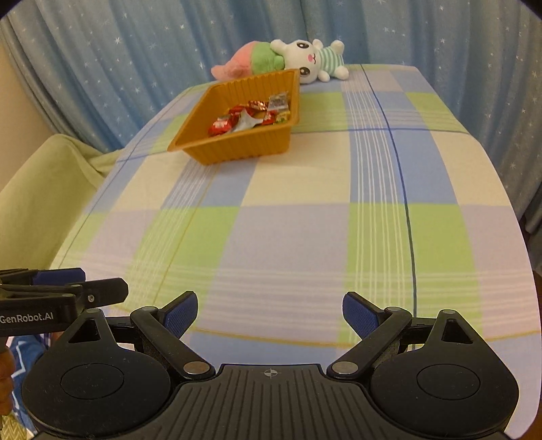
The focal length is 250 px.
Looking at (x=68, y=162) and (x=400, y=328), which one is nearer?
(x=400, y=328)

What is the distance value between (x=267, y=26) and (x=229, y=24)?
0.446 ft

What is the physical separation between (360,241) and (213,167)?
0.922 feet

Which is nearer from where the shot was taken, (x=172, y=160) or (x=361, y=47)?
(x=172, y=160)

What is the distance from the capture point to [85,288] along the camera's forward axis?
140 millimetres

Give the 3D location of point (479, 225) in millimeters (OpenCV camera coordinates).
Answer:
(256, -10, 232)

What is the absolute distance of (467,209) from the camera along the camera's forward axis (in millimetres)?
250

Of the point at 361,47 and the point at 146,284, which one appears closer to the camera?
the point at 146,284

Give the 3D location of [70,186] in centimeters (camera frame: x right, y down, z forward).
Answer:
(-107.8, -25.9, 104.2)

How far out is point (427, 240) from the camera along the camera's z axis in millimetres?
245

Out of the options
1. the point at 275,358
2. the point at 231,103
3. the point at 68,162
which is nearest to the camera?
the point at 275,358

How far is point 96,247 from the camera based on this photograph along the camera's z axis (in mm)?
382

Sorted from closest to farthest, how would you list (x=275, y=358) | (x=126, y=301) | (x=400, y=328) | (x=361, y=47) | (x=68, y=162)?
(x=400, y=328)
(x=275, y=358)
(x=126, y=301)
(x=361, y=47)
(x=68, y=162)

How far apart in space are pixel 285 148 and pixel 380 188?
16.3 cm

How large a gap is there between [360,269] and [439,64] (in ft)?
2.84

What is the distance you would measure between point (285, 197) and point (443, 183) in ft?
0.73

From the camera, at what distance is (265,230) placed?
1.022ft

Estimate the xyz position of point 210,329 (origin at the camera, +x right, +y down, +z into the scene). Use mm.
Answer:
(-63, 101, 249)

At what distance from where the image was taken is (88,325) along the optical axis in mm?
69

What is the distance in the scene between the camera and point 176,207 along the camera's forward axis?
38.3 cm

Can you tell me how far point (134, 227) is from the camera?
383 mm

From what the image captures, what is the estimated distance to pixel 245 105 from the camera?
0.49 metres

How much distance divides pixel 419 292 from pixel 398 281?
0.99 inches
